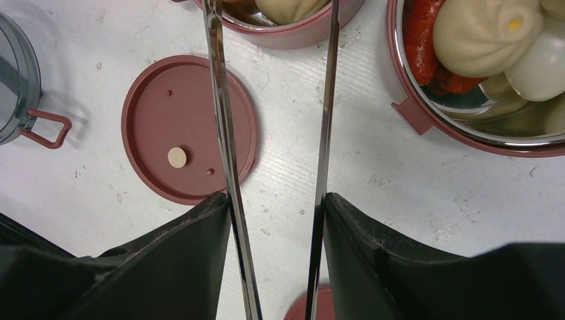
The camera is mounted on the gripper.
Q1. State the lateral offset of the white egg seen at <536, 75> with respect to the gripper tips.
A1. 16.4 centimetres right.

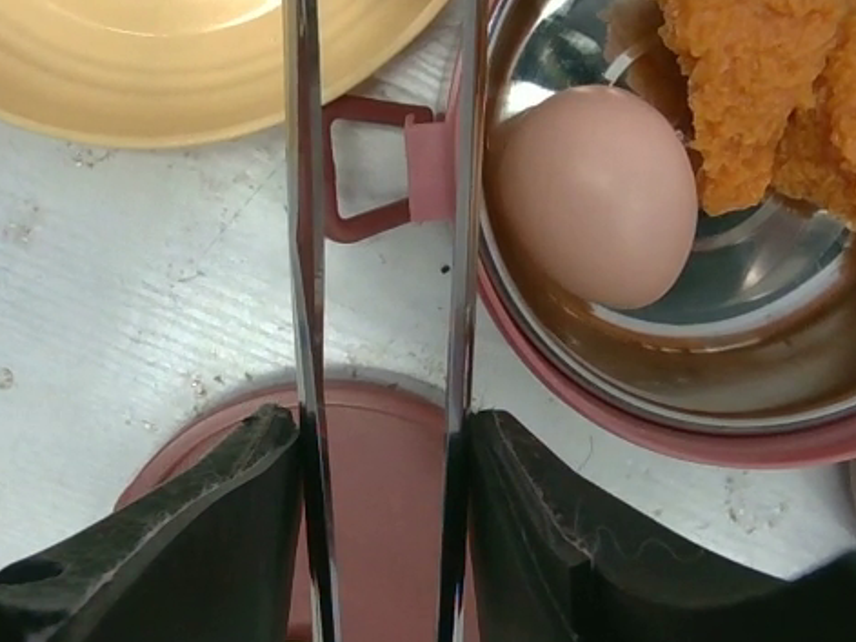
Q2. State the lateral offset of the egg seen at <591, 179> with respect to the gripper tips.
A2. 4.9 centimetres right.

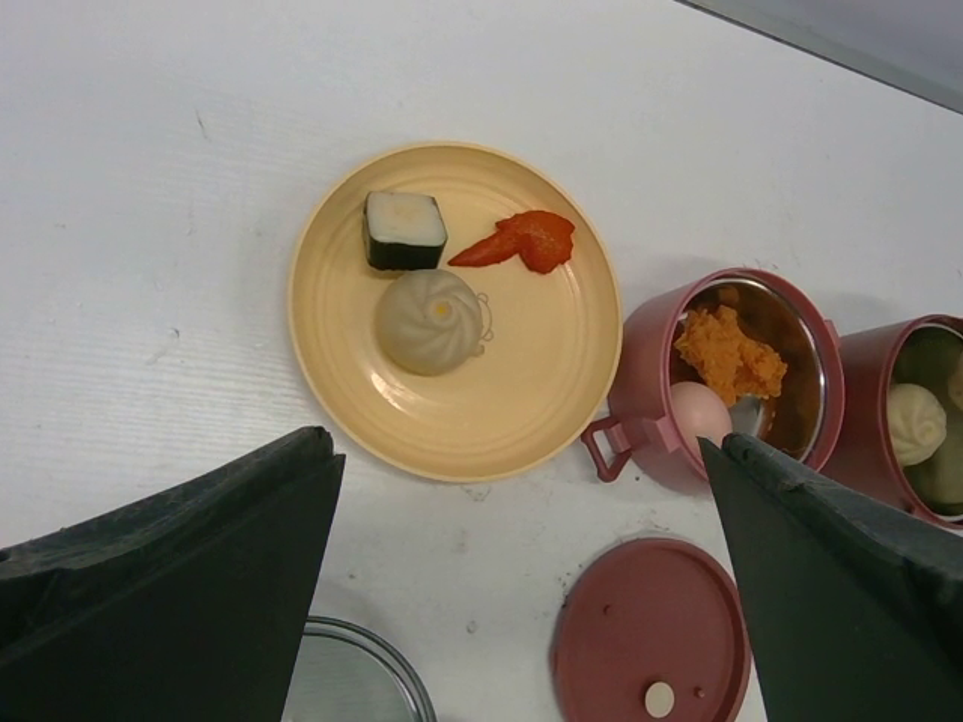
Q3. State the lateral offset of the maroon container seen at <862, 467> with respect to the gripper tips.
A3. 21.0 centimetres right.

